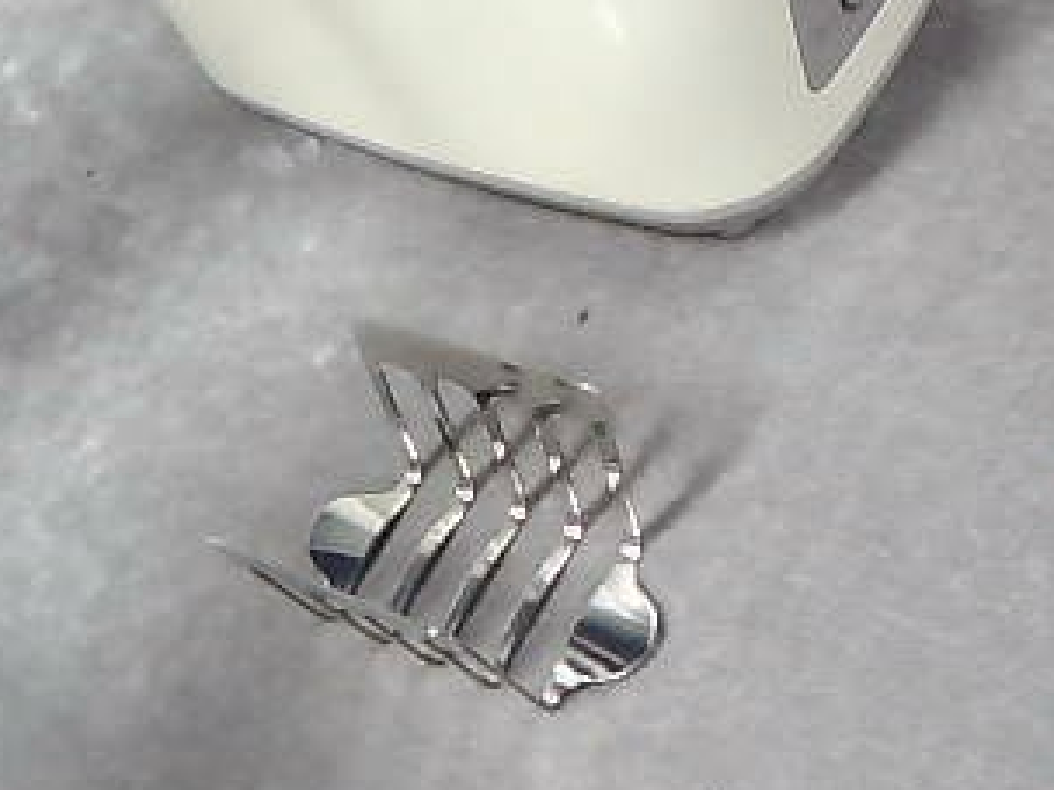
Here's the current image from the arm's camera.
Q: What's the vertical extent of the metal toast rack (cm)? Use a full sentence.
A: As it sits, the metal toast rack is 2.9 cm tall.
